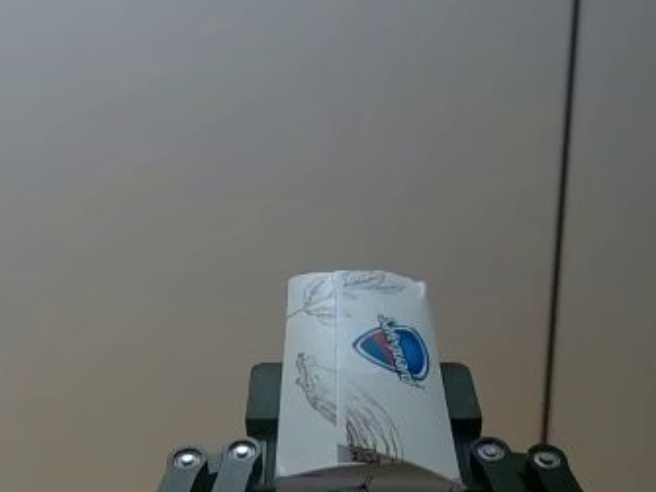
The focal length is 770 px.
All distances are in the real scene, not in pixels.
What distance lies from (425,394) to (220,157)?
12.96 inches

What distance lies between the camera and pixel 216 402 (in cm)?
46.7

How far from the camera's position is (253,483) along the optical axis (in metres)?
0.145

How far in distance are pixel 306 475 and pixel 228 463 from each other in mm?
16

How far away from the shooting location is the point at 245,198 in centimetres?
46.3

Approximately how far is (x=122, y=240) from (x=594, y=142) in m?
0.285

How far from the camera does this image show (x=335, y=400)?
0.152m

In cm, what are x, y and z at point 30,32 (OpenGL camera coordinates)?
(-18.4, 13.2, -46.9)

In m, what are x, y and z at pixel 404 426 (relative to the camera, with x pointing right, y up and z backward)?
(0.015, -0.035, -0.149)

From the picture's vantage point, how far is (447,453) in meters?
0.147

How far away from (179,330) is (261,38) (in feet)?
0.599

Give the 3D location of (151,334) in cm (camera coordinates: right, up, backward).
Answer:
(-10.8, -5.4, -46.8)

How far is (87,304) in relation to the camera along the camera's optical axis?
471mm

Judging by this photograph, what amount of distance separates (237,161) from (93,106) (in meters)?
0.096

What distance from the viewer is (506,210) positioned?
0.451 m

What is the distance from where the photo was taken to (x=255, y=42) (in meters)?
0.459

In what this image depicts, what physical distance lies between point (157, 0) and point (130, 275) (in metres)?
0.167

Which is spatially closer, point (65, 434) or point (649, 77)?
point (649, 77)

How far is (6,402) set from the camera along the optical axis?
18.80 inches
